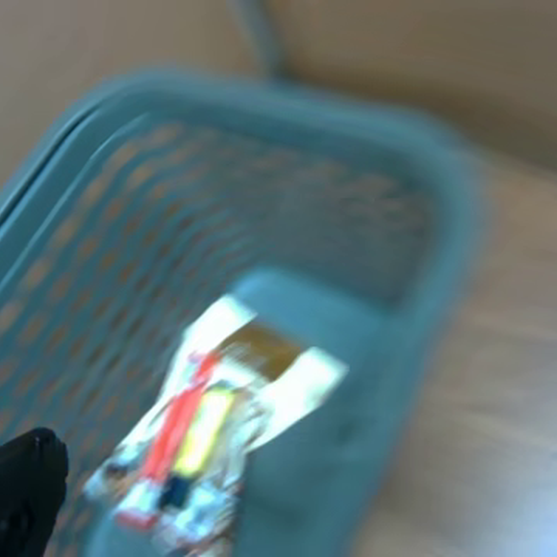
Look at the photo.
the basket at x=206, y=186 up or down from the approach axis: down
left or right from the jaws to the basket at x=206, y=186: left
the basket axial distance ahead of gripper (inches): 14
